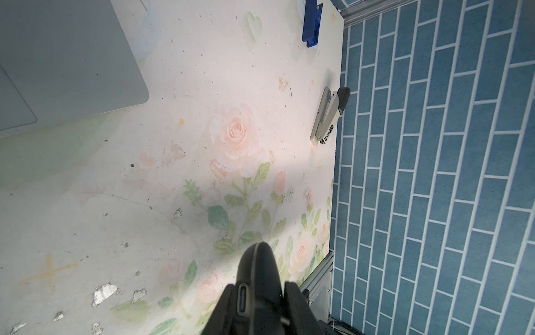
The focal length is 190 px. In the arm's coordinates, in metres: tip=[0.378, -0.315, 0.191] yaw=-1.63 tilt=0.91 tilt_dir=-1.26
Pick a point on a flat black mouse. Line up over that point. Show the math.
Flat black mouse: at (257, 261)
Where the gripper would land: (139, 211)
Offset right in the picture ~ -0.003 m
Offset up in the picture ~ 0.015 m, ignoring height (the point only appears below the landing spot because of the viewpoint)
Picture right, in the arm's axes = (cos(yaw), sin(yaw)) = (cos(-1.63), sin(-1.63)) = (-0.059, -0.998)
Picture up, in the arm's axes = (-sin(yaw), cos(yaw)) = (0.998, -0.059)
Move = offset right * picture right + offset up * picture up = -0.003 * (-0.059, -0.998) + 0.015 * (0.998, -0.059) = (0.015, 0.002) m
New position = tip + move = (0.378, -0.315) + (0.015, 0.002) = (0.393, -0.313) m
Length of the move = sqrt(0.015**2 + 0.002**2) = 0.015 m
Lined up before the move (within 0.02 m)? 0.015 < 0.02, so yes
